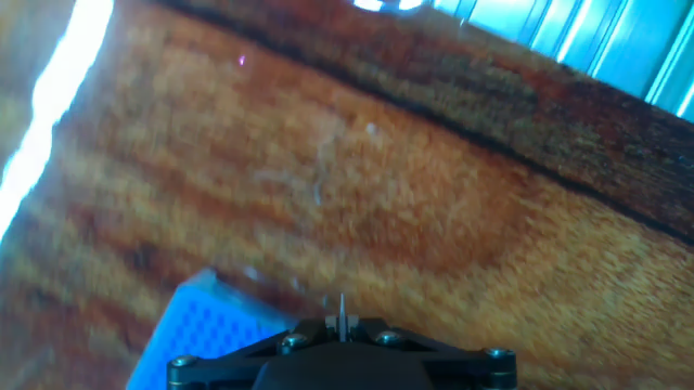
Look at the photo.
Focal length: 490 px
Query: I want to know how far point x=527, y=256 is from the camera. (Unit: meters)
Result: 0.31 meters.
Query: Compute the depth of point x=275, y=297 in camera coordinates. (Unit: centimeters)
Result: 32 centimeters.
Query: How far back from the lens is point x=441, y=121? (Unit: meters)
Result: 0.30 meters.
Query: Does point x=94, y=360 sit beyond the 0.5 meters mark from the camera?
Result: No.
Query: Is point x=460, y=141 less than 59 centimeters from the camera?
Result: Yes.
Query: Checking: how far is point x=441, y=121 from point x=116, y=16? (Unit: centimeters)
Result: 20 centimeters.
